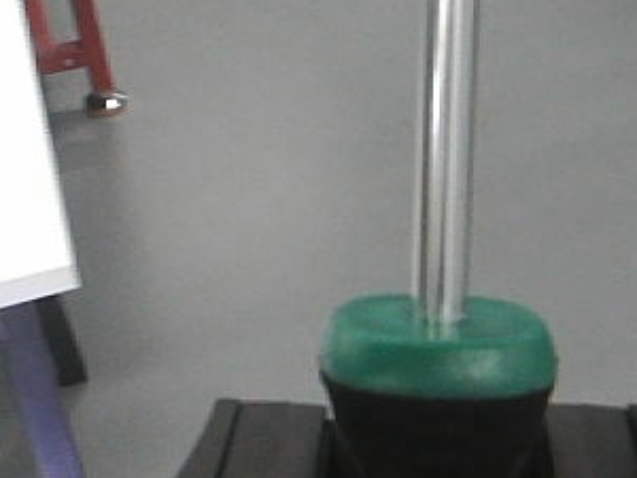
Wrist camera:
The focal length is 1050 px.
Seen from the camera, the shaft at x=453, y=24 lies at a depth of 11.0 centimeters.
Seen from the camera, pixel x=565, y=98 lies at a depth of 201.6 centimeters.
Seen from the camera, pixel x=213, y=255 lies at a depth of 174.8 centimeters.
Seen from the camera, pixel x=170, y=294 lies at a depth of 168.7 centimeters.
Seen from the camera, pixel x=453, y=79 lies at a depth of 11.1 centimeters.
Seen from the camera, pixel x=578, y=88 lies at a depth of 204.4 centimeters.
